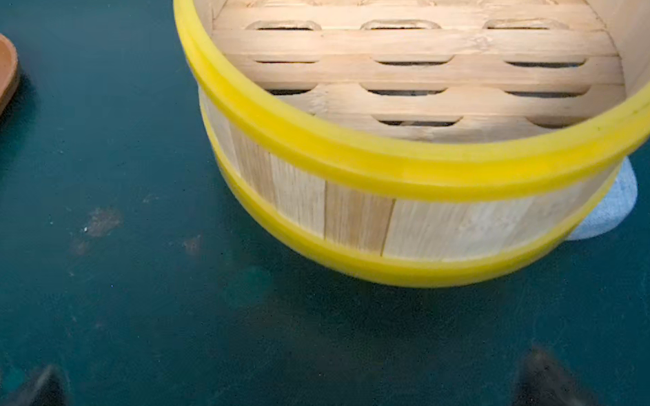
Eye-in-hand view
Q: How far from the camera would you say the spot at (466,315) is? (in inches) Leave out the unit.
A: 7.7
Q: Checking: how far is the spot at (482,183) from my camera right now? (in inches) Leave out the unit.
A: 4.8
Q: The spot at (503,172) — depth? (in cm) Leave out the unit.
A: 12.3
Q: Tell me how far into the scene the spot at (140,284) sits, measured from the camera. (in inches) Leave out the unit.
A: 7.2
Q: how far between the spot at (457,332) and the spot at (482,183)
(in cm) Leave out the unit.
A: 8.4
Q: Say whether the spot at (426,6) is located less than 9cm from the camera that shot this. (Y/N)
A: N
